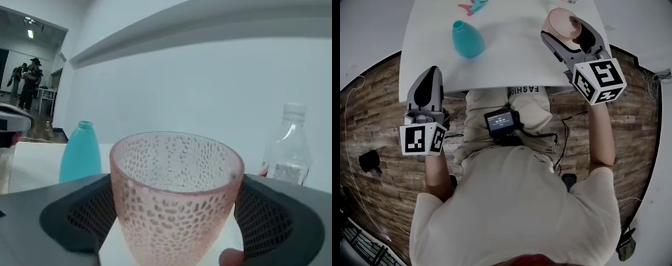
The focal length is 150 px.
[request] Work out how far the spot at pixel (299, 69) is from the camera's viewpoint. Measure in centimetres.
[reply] 37.8 centimeters
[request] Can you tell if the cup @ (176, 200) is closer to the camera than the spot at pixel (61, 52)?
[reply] Yes
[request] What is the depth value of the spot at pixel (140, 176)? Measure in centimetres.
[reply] 10.8 centimeters
